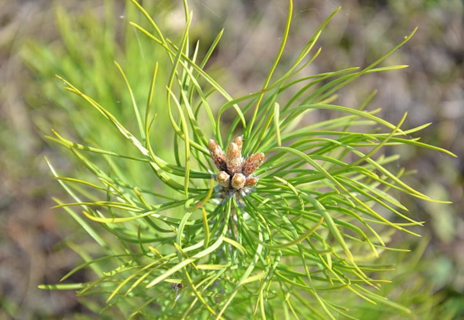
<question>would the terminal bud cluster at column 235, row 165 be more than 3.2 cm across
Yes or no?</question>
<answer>no</answer>
